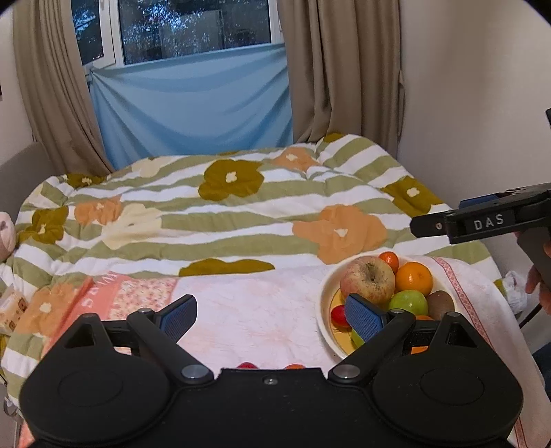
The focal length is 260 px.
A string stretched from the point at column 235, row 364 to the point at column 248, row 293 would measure 0.113 m.
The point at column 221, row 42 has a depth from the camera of 1.074 m.
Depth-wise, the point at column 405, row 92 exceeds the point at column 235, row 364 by 0.814 m.
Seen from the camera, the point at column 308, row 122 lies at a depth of 1.212 m.
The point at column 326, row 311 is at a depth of 0.318 m.
